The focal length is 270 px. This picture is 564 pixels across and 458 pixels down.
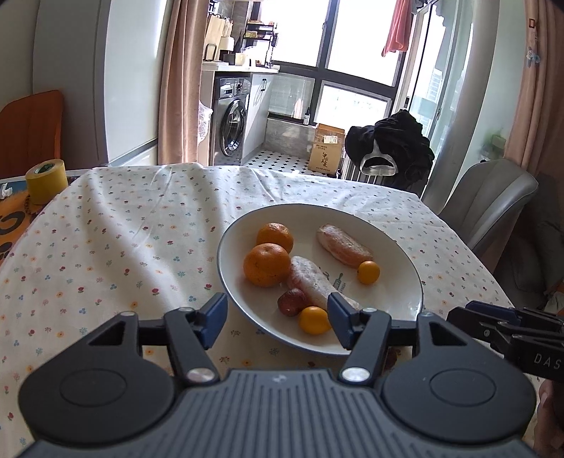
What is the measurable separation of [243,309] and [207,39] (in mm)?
1677

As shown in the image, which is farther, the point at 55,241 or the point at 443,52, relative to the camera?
the point at 443,52

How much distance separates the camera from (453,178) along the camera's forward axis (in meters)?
1.127

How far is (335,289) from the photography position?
0.257m

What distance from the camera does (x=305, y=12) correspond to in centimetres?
207.3

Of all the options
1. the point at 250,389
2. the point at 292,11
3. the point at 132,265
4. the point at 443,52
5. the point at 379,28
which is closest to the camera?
the point at 250,389

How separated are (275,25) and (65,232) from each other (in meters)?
2.818

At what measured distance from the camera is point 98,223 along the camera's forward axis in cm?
27.8

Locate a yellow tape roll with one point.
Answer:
[46, 180]

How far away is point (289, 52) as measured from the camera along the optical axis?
236.3 cm

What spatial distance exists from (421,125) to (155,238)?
1.290 m

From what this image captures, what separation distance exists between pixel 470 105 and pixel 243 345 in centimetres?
138.7

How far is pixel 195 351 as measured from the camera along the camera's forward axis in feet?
0.222

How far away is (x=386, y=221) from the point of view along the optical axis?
1.387ft

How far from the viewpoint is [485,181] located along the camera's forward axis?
3.111ft

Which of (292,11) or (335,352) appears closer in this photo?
(335,352)

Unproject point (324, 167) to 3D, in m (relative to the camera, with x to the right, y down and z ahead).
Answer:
(0.413, -0.595, 2.487)

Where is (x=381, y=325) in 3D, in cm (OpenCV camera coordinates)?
(3.5, 3.3, 8.4)
